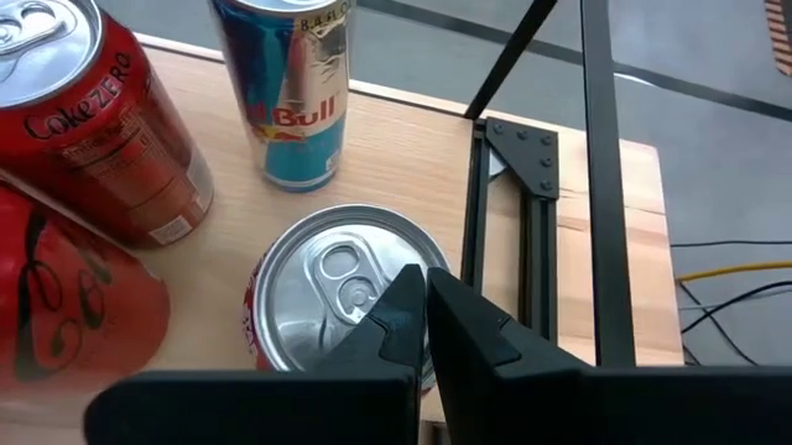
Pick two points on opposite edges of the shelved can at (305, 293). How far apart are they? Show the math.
Actual size ≈ 5.5 cm
Endpoints: (245, 337), (408, 220)
Size in the image = √((408 - 245)² + (337 - 220)²) = 201 px
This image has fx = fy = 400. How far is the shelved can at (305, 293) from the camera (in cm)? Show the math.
Depth = focal length × actual size / size in the image = 400 × 5.5 / 201 = 10.9 cm
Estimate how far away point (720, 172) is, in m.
1.501
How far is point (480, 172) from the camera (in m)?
0.299
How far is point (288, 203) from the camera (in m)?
0.240
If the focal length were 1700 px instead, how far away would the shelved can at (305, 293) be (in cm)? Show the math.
Depth = focal length × actual size / size in the image = 1700 × 5.5 / 201 = 46.5 cm
